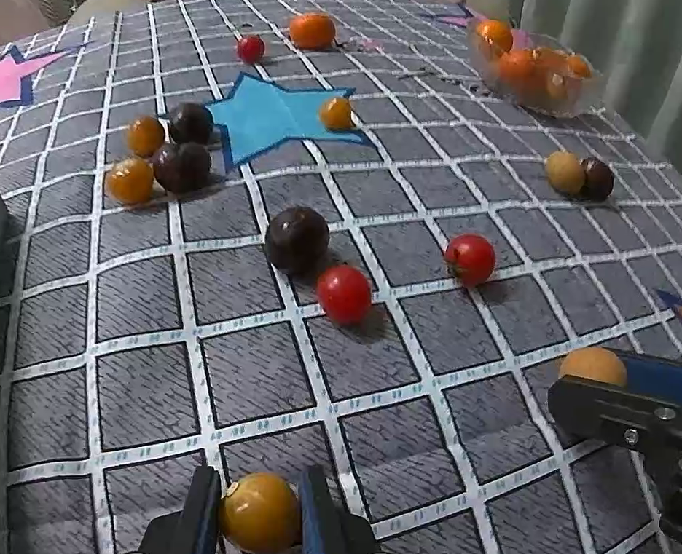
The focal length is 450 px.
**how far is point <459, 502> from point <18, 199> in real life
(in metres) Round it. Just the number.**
0.26

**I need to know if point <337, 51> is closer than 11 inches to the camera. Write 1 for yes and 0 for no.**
0

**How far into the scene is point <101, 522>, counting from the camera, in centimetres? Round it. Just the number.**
11

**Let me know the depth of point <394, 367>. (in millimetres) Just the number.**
158

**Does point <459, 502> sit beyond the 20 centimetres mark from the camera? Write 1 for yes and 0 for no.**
0

